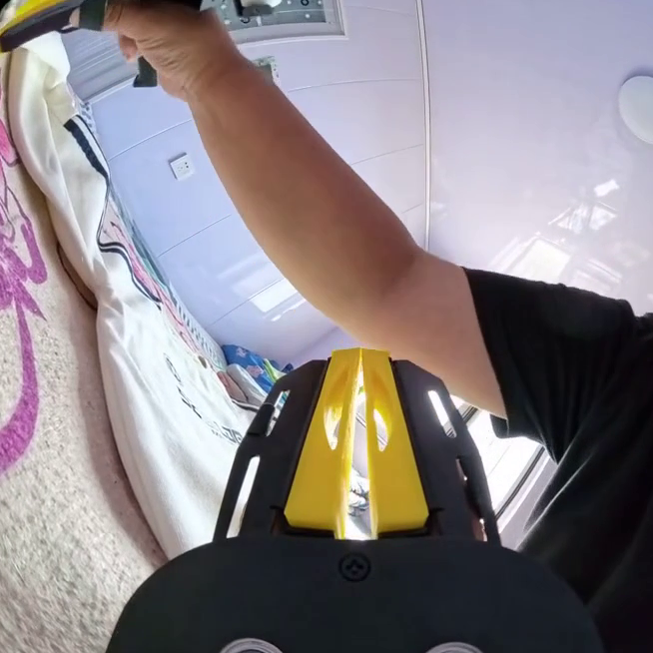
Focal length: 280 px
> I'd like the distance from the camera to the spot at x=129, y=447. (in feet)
Roughly 0.4 feet.
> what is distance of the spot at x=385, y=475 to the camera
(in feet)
0.2 feet, roughly.
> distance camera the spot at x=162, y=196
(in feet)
Somewhere near 4.7 feet.
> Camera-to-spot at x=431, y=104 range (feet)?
It's 6.9 feet away.
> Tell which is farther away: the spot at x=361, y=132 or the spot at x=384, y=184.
The spot at x=384, y=184 is further away.
